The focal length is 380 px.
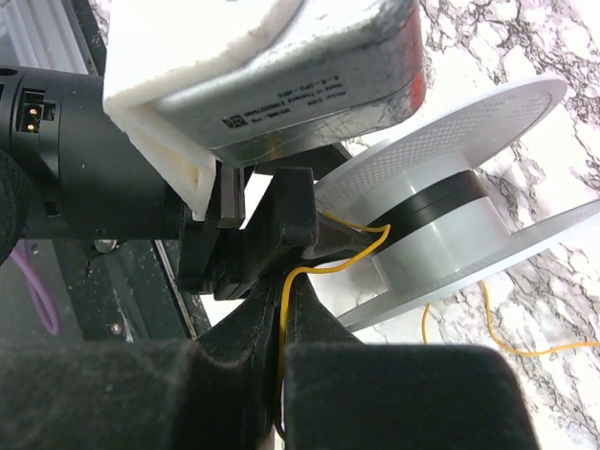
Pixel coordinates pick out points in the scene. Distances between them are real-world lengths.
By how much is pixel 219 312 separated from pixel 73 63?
37.0cm

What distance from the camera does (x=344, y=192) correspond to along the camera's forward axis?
18.8cm

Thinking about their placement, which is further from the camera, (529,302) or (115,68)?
(529,302)

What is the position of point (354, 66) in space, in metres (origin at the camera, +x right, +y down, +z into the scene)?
(0.009, -0.026, 0.061)

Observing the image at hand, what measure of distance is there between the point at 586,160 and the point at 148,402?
37.6 cm

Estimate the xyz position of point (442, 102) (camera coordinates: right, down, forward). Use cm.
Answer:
(13.1, -11.2, 34.2)

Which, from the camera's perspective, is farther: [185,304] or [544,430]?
[185,304]

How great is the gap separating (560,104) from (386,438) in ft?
1.233

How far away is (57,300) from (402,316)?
1.294ft

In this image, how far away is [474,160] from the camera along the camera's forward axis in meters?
0.240

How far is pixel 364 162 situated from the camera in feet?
0.529

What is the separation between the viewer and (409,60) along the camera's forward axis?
63 millimetres

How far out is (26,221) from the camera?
0.119 m

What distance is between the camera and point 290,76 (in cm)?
6.2

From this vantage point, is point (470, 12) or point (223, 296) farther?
point (470, 12)

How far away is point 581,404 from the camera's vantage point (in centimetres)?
29.0

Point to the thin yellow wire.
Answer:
(282,323)

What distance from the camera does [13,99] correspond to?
10.8 centimetres
